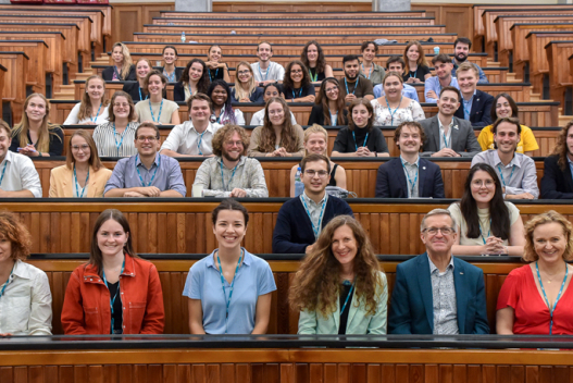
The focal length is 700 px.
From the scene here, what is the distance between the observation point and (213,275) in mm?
2207

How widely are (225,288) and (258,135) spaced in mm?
1591

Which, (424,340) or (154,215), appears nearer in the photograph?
(424,340)

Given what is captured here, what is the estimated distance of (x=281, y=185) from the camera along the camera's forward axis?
335 centimetres

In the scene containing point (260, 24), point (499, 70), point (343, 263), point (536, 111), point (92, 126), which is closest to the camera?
point (343, 263)

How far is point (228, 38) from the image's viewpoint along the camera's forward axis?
700 centimetres

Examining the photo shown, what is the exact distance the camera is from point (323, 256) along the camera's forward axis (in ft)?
6.91

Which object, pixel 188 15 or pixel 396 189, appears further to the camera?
pixel 188 15

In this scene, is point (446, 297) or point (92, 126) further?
point (92, 126)

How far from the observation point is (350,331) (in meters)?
2.11

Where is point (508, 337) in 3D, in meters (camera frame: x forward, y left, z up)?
(1.77, -0.55, -0.36)

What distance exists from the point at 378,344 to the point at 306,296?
39 cm

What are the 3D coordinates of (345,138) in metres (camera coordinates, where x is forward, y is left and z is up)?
(3.68, -0.30, 0.27)

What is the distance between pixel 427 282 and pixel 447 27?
32.9 feet

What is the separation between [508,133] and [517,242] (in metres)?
0.67

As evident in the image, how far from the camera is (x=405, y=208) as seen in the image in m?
2.78

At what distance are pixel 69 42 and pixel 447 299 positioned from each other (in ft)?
17.4

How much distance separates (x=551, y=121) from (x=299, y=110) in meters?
1.68

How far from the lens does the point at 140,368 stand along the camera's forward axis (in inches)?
68.5

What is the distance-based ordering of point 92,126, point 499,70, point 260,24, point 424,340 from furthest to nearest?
point 260,24
point 499,70
point 92,126
point 424,340

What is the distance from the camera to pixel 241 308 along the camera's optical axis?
2189mm

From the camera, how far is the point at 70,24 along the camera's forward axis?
703cm

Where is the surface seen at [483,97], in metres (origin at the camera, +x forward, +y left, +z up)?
(4.18, -1.15, 0.55)
